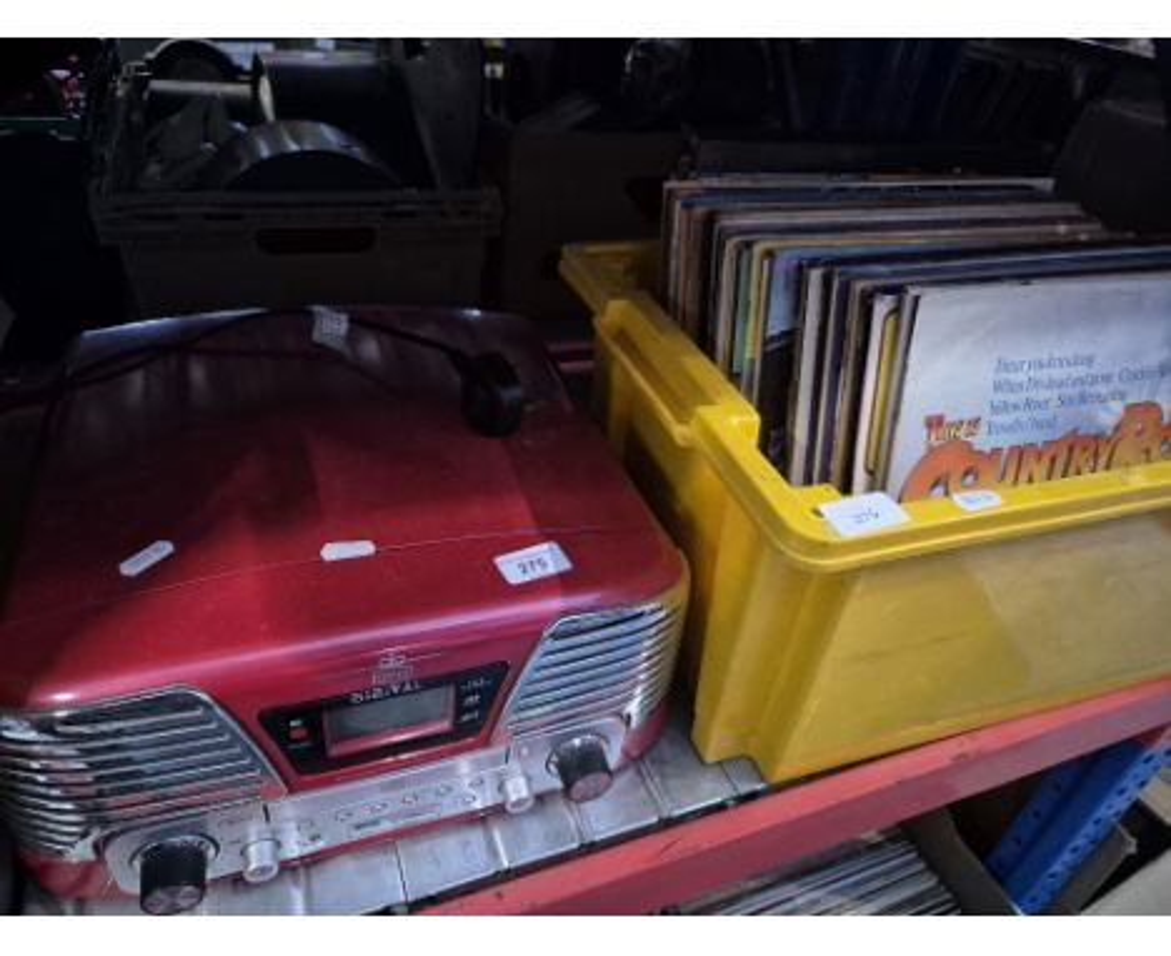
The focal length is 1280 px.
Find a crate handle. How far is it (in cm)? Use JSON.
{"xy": [316, 241], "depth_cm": 104.5}
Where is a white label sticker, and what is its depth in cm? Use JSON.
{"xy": [864, 514], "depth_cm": 67.0}
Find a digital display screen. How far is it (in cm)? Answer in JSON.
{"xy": [389, 719], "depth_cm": 70.3}
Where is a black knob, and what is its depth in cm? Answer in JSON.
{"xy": [173, 877], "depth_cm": 69.5}
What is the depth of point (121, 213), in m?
0.965
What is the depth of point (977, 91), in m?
1.310
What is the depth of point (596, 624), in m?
0.704
